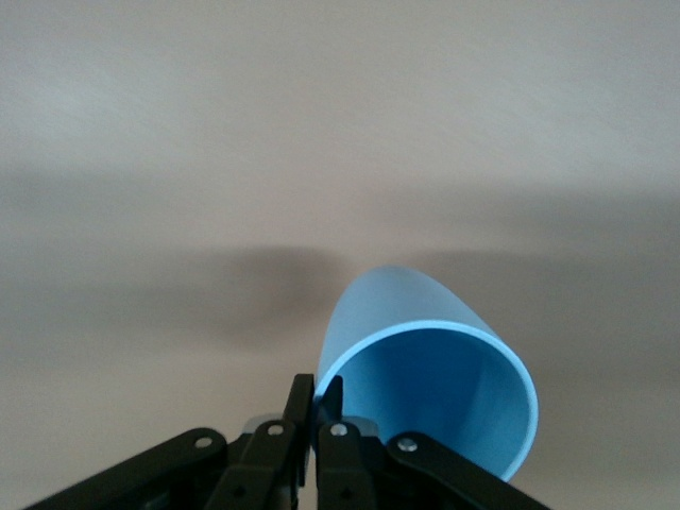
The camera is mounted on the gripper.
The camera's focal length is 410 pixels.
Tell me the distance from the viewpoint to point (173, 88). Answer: 282 mm
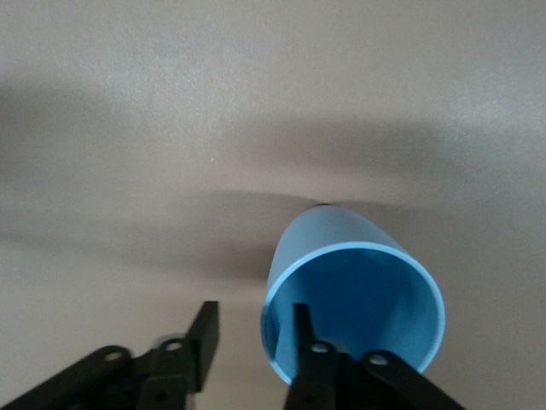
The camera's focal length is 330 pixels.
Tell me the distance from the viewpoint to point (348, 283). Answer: 227 mm
